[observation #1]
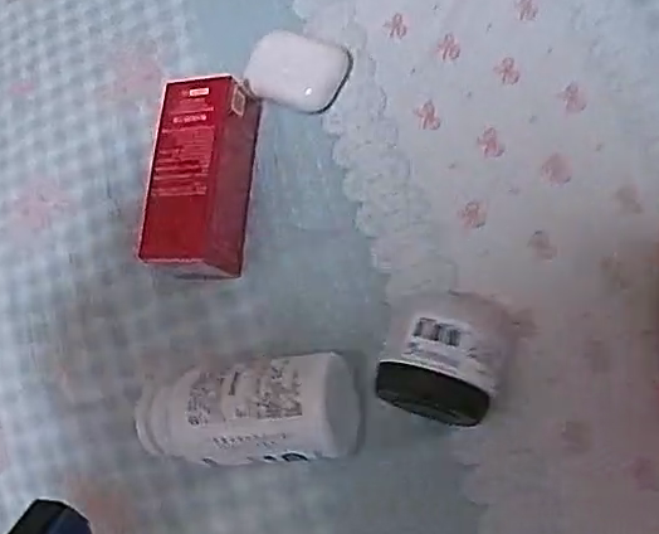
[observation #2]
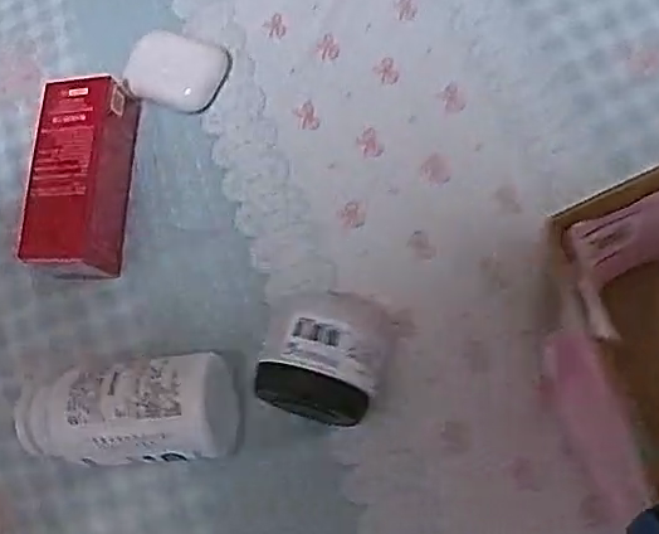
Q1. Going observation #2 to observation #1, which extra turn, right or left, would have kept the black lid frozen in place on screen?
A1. Right.

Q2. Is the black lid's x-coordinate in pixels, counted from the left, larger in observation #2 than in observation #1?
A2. No.

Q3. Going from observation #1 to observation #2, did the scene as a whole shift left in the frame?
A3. Yes.

